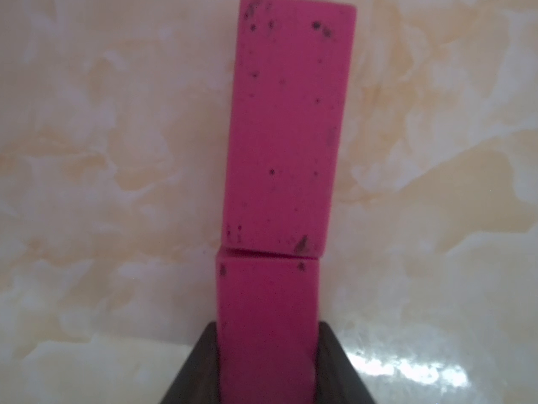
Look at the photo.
Input: The magenta rectangular block at 266,287 relative to the end effector axis, up/down, as seen from the wrist camera in inches? Roughly is fine.
Output: up 1
